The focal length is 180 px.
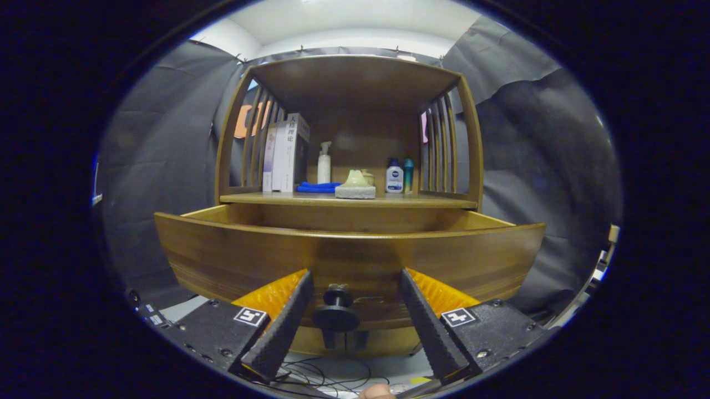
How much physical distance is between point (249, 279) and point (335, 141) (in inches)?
23.40

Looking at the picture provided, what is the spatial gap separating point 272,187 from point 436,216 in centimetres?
45.8

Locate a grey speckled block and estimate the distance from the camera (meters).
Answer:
(355,191), 0.300 meters

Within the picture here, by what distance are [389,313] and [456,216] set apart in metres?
0.29

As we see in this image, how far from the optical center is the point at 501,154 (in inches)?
25.74

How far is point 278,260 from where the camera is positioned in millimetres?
137

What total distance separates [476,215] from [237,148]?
1260 mm

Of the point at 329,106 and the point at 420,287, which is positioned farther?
the point at 329,106

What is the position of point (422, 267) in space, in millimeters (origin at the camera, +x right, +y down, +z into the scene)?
(55, 66, 142)

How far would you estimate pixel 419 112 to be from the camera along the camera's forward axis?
22.97 inches

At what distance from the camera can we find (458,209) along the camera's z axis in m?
0.35

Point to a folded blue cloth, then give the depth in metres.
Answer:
(317, 187), 0.485 metres

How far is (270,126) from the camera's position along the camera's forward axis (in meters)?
0.45

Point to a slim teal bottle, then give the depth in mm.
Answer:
(409, 173), 627 mm

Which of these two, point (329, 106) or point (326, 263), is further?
point (329, 106)

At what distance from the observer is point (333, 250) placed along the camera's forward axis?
137 mm

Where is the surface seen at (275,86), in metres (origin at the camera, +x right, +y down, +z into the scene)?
(-0.262, -0.411, 0.386)

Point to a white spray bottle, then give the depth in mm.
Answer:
[323, 163], 577 mm

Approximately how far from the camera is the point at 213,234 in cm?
13.1

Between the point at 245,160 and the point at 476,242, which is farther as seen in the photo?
the point at 245,160

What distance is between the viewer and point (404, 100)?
1.627 feet

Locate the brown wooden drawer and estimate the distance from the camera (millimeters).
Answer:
(233,261), 135 millimeters
